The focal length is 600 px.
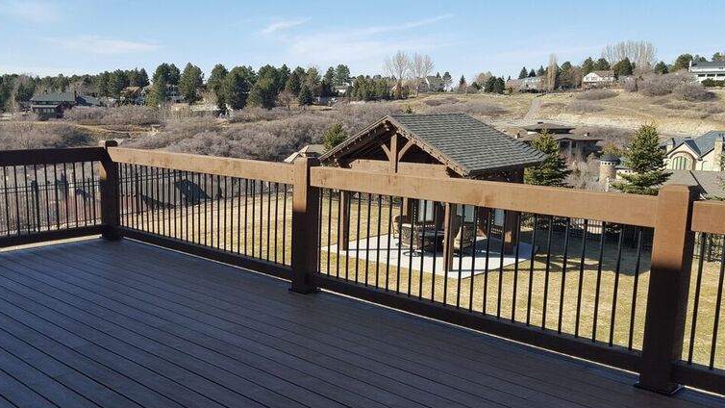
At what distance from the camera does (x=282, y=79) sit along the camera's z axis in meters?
62.3

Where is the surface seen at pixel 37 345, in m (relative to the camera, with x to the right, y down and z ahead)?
(-1.85, 0.81, 3.25)

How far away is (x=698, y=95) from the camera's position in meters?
61.8

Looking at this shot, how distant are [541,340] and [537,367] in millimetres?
220

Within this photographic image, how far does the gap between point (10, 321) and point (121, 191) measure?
2784 millimetres

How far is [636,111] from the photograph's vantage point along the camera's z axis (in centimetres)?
5803

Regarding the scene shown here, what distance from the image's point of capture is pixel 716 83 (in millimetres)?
69754

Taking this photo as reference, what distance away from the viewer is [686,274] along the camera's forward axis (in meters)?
3.03

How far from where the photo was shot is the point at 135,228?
607cm

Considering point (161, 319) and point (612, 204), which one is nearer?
point (612, 204)

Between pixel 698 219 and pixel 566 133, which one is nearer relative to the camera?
pixel 698 219

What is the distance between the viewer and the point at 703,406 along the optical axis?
9.77 feet

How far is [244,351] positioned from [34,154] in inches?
138

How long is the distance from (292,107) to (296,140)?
20.4 m

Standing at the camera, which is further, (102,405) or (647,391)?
(647,391)

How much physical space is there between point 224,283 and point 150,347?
1419 millimetres

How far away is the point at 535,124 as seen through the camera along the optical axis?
48.2 metres

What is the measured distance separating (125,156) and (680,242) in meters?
4.88

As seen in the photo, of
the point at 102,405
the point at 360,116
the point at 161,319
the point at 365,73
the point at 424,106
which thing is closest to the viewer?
the point at 102,405

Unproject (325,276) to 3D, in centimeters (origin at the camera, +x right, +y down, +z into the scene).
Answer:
(-28, 55, 449)

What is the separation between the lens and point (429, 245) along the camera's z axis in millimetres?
15802

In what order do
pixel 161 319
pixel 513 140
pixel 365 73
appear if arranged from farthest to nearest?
pixel 365 73
pixel 513 140
pixel 161 319

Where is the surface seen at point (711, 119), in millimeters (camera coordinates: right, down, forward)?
(29325, -7093, 53388)
